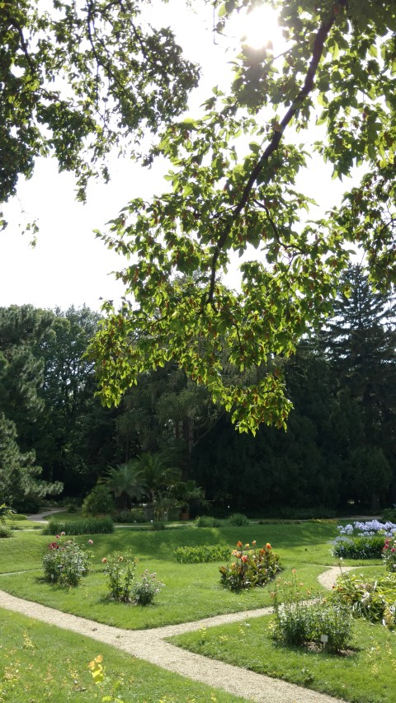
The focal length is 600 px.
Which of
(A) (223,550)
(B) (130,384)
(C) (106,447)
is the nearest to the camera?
(B) (130,384)

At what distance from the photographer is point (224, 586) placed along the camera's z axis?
455 inches

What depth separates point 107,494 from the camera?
2630 cm

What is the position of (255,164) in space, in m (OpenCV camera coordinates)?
(0.53, -1.73, 5.53)

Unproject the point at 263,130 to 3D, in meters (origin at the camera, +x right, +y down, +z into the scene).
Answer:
(0.64, -2.16, 5.85)

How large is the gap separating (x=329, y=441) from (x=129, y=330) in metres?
30.2

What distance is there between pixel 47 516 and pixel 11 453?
30.0 feet

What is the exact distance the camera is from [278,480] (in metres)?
30.7

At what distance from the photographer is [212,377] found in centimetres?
687

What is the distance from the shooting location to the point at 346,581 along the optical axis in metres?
9.52

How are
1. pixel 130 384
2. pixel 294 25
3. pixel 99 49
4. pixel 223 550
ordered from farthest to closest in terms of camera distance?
pixel 223 550 → pixel 99 49 → pixel 130 384 → pixel 294 25

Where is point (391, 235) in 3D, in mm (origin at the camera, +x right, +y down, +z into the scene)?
(2378, -1430, 7375)

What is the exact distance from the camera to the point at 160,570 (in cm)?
1367

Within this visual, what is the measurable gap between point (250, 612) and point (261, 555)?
3091 millimetres

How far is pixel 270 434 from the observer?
104 feet

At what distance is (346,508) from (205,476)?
8.98m

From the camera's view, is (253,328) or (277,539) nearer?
(253,328)

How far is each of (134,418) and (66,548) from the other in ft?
61.4

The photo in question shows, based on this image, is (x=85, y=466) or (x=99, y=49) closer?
(x=99, y=49)

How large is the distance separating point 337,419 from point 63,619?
89.1ft

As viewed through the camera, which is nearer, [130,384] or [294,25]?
[294,25]

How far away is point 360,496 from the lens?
114ft

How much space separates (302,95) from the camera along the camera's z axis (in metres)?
4.94
